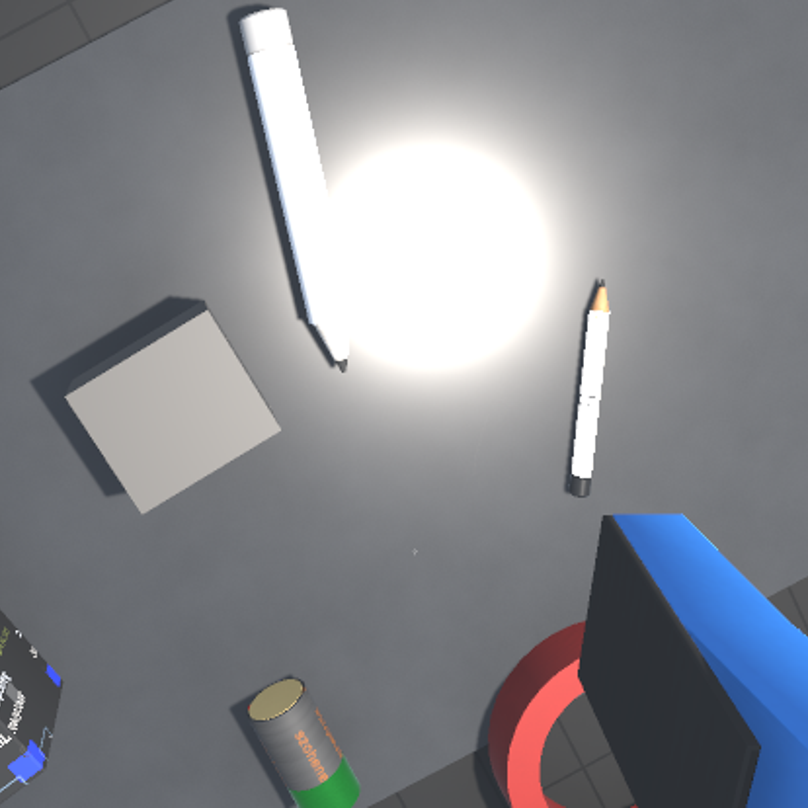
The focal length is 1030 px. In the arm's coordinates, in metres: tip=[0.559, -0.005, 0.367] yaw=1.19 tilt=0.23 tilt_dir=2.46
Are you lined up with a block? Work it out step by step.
Block: pixel (172, 406)
Spot straight below the gripper: (150, 284)
Error right in the picture ≈ 0.009 m
Error up in the picture ≈ -0.041 m
Picture right, in the arm's axes = (cos(yaw), sin(yaw)) = (cos(1.19), sin(1.19)) = (0.372, 0.928)
Picture up, in the arm's axes = (-sin(yaw), cos(yaw)) = (-0.928, 0.372)
Move = error right × picture right + error up × picture up = 0.009 × (0.372, 0.928) + (-0.041) × (-0.928, 0.372) = (0.041, -0.007) m
Goal = tip + move = (0.559, -0.005) + (0.041, -0.007) = (0.600, -0.012) m
Length of the move = √(0.041² + (-0.007)²) = 0.042 m
Lined up (within 0.02 m)? 0.042 ≥ 0.02, so no
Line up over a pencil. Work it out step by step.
Pencil: pixel (590, 395)
Spot straight below the gripper: (150, 284)
Error right in the picture ≈ 0.171 m
Error up in the picture ≈ -0.042 m
Picture right, in the arm's axes = (cos(yaw), sin(yaw)) = (cos(1.19), sin(1.19)) = (0.372, 0.928)
Picture up, in the arm's axes = (-sin(yaw), cos(yaw)) = (-0.928, 0.372)
Move = error right × picture right + error up × picture up = 0.171 × (0.372, 0.928) + (-0.042) × (-0.928, 0.372) = (0.103, 0.143) m
Goal = tip + move = (0.559, -0.005) + (0.103, 0.143) = (0.662, 0.138) m
Length of the move = √(0.103² + 0.143²) = 0.176 m
Lined up before moving (within 0.02 m)? 0.176 ≥ 0.02, so no
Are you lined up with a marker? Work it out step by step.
Marker: pixel (299, 176)
Spot straight below the gripper: (150, 284)
Error right in the picture ≈ 0.054 m
Error up in the picture ≈ 0.041 m
Picture right, in the arm's axes = (cos(yaw), sin(yaw)) = (cos(1.19), sin(1.19)) = (0.372, 0.928)
Picture up, in the arm's axes = (-sin(yaw), cos(yaw)) = (-0.928, 0.372)
Move = error right × picture right + error up × picture up = 0.054 × (0.372, 0.928) + 0.041 × (-0.928, 0.372) = (-0.018, 0.065) m
Goal = tip + move = (0.559, -0.005) + (-0.018, 0.065) = (0.541, 0.060) m
Length of the move = √((-0.018)² + 0.065²) = 0.067 m
Lined up (within 0.02 m)? 0.067 ≥ 0.02, so no
